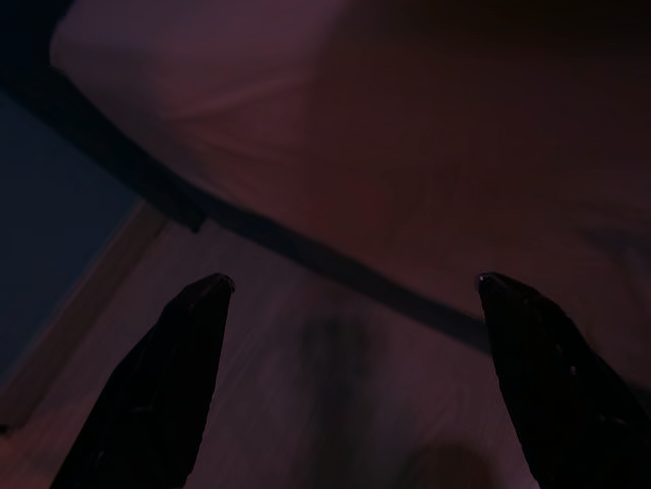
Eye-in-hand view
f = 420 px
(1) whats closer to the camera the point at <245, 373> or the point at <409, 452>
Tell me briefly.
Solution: Looks like the point at <409, 452>.
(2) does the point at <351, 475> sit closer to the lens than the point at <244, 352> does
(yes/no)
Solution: Yes.
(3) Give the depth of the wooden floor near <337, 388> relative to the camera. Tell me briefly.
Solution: 50.1 centimeters, roughly.
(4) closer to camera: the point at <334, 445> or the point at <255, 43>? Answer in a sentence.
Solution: The point at <255, 43> is closer to the camera.
